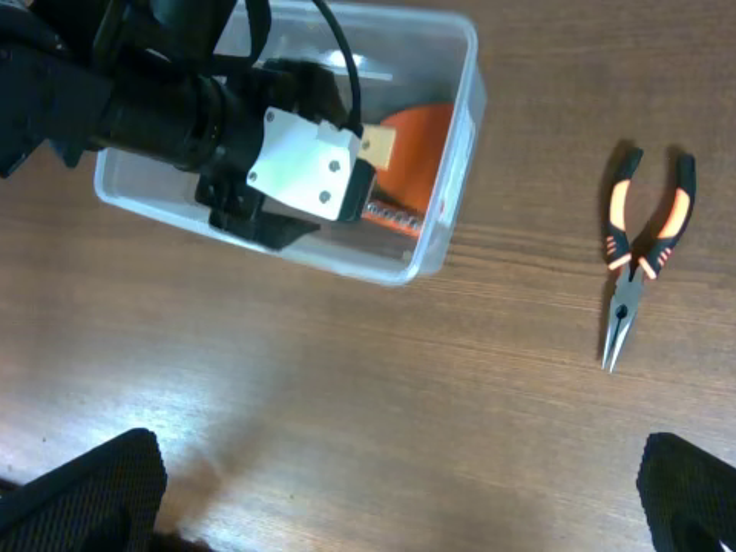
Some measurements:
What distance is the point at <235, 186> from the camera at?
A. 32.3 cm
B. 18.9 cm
A. 32.3 cm

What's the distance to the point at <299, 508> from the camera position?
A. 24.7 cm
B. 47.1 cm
B. 47.1 cm

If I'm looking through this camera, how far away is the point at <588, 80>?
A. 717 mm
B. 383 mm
B. 383 mm

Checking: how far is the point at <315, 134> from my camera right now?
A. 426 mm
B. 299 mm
B. 299 mm

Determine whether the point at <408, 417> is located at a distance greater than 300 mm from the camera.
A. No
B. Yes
B. Yes

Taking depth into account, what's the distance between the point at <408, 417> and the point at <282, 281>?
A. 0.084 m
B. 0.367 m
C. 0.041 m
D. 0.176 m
D. 0.176 m

